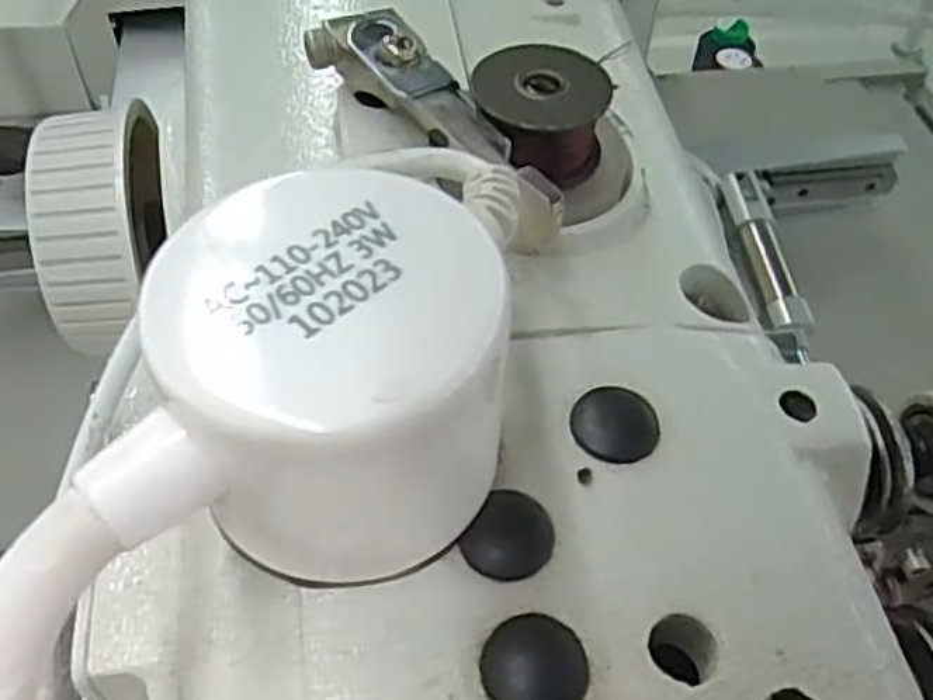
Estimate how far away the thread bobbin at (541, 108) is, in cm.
14.9
